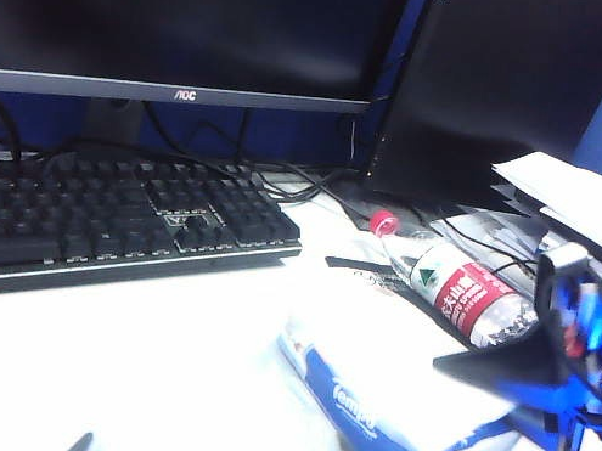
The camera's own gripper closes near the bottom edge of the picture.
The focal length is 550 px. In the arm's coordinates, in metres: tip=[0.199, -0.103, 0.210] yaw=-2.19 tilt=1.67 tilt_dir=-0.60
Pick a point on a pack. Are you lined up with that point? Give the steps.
Pack: at (378, 401)
Spot straight below the gripper: below the picture
Gap right in the picture ≈ 0.116 m
Gap up in the picture ≈ 0.202 m
Picture right, in the arm's axes = (cos(yaw), sin(yaw)) = (cos(-2.19), sin(-2.19)) = (-0.580, -0.814)
Picture up, in the arm's axes = (-sin(yaw), cos(yaw)) = (0.814, -0.580)
Move = gap right × picture right + gap up × picture up = 0.116 × (-0.580, -0.814) + 0.202 × (0.814, -0.580) = (0.097, -0.212) m
New position = tip + move = (0.199, -0.103) + (0.097, -0.212) = (0.296, -0.315) m
Length of the move = √(0.097² + (-0.212)²) = 0.233 m
Lined up (within 0.02 m)? 0.233 ≥ 0.02, so no
